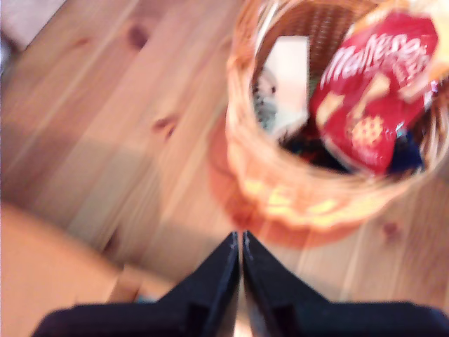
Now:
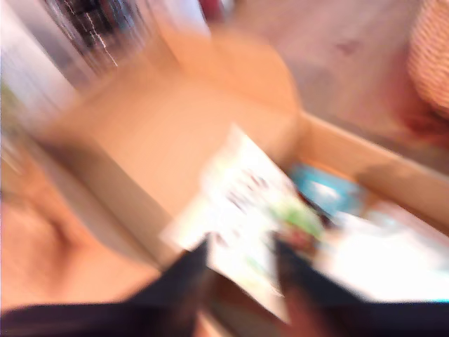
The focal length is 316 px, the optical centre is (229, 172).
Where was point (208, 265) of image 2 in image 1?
on the gripper
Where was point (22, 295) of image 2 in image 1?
out of view
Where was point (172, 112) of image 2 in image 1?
out of view
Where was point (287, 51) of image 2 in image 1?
[104, 104]
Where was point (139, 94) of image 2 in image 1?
out of view
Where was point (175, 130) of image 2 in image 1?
out of view
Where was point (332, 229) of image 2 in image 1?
out of view
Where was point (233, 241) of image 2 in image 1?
out of view
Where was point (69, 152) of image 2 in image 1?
out of view
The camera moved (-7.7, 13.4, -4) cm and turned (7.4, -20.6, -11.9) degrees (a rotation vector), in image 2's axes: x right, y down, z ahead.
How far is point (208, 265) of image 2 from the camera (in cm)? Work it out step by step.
In image 1: it moves with the camera, so can't triangulate
Depth by eye ~ 10.8 cm
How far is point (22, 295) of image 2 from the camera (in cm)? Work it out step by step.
In image 1: out of view, so can't triangulate
Depth by eye ~ 33.5 cm
